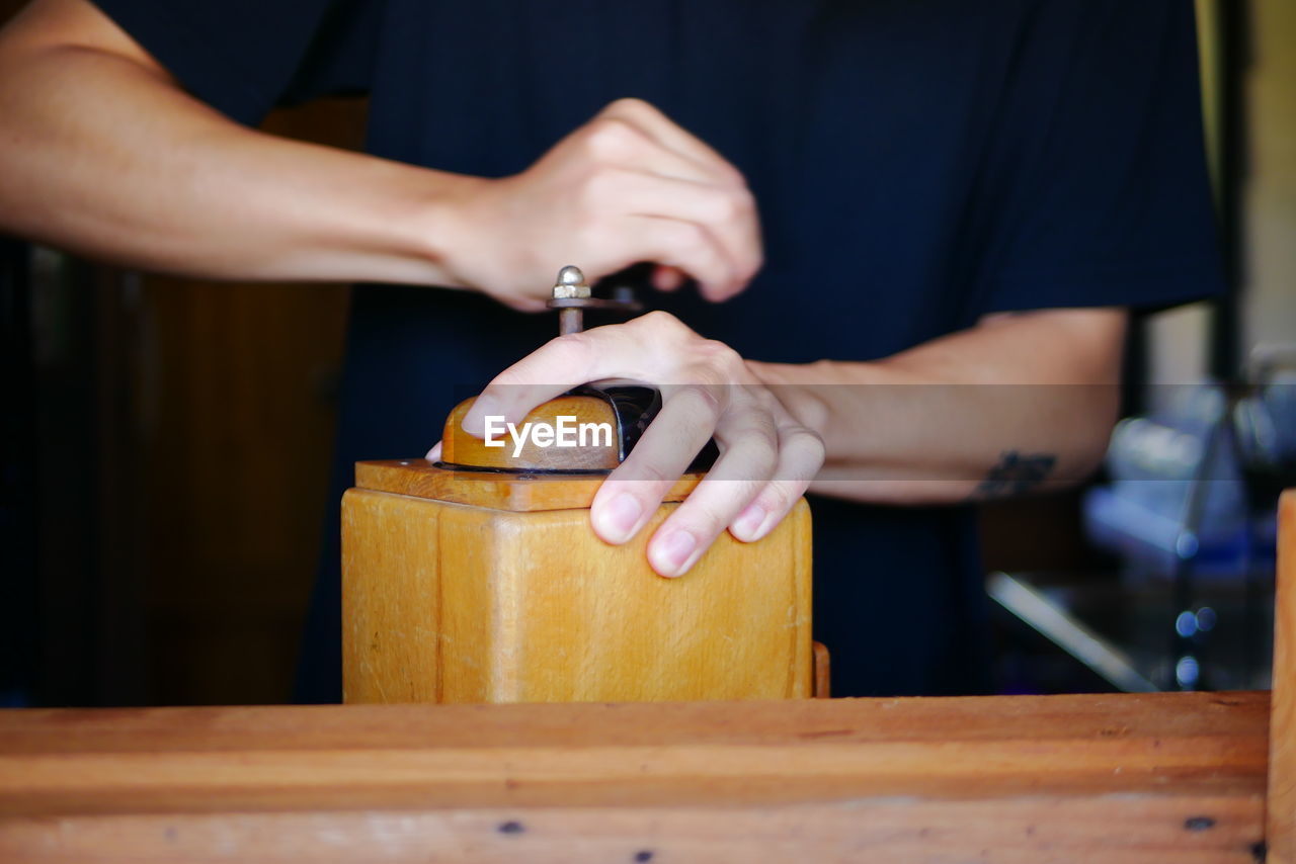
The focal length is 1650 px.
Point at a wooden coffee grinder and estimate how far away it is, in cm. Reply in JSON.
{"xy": [552, 582], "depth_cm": 47.1}
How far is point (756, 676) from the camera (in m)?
0.509
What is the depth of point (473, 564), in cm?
47.1
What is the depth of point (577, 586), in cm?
47.5
